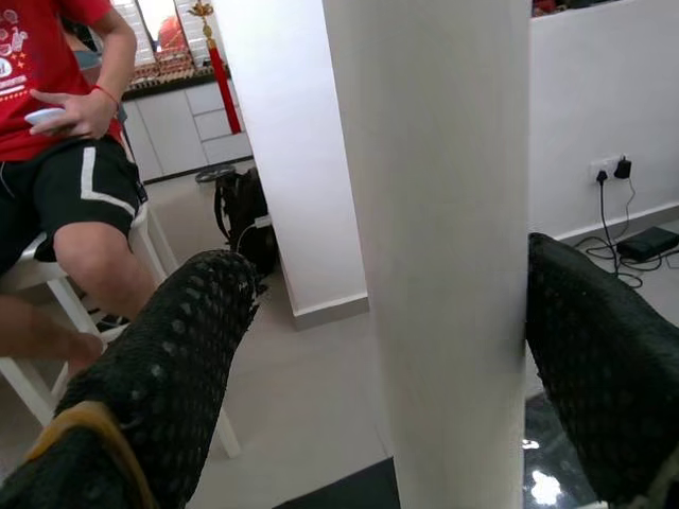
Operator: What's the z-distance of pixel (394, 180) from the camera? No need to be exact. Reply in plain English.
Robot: Somewhere near 72 millimeters.
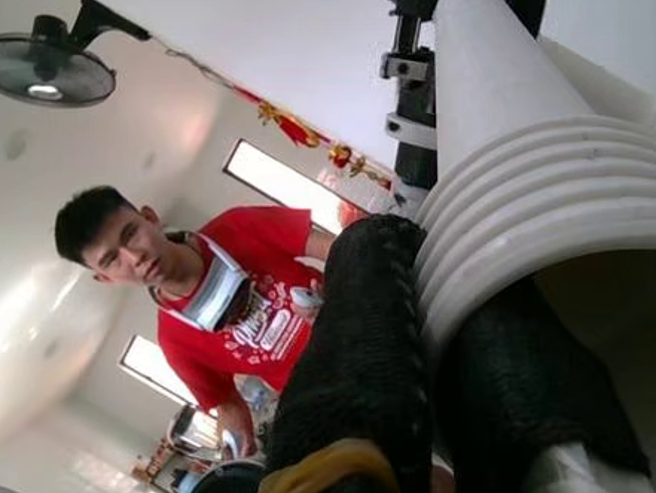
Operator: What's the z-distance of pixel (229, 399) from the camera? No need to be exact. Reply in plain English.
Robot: Somewhere near 1449 millimeters.
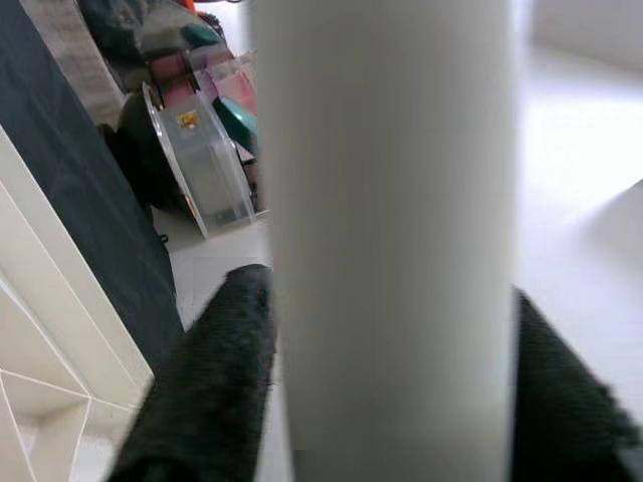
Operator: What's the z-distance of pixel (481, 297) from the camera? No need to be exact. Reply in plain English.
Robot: Somewhere near 65 millimeters.
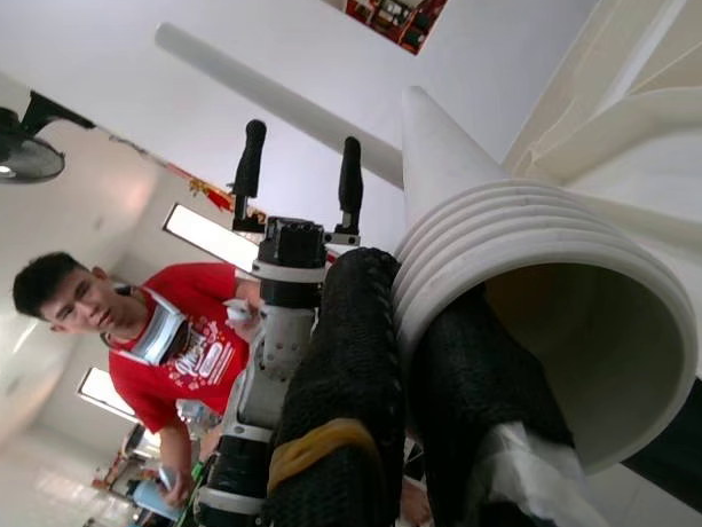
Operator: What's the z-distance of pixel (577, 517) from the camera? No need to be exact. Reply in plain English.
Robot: Somewhere near 65 millimeters.
